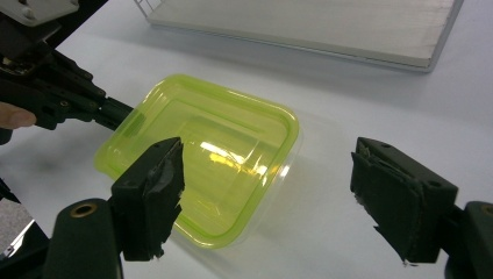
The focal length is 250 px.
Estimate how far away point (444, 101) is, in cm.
20.3
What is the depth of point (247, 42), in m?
0.315
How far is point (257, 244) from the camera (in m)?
0.190
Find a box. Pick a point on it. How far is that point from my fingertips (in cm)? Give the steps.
Where the fingertips would meet: at (266, 154), depth ≈ 11.2 cm
Box: at (204, 157), depth ≈ 24.2 cm
Forward = object depth - fingertip depth = 24.2 - 11.2 = 13.0 cm
Right of the fingertips ≈ -4.9 cm
Down from the fingertips ≈ 1.1 cm
Distance = sqrt(forward^2 + right^2 + down^2) = sqrt(13.0^2 + (-4.9)^2 + 1.1^2) = 13.9 cm
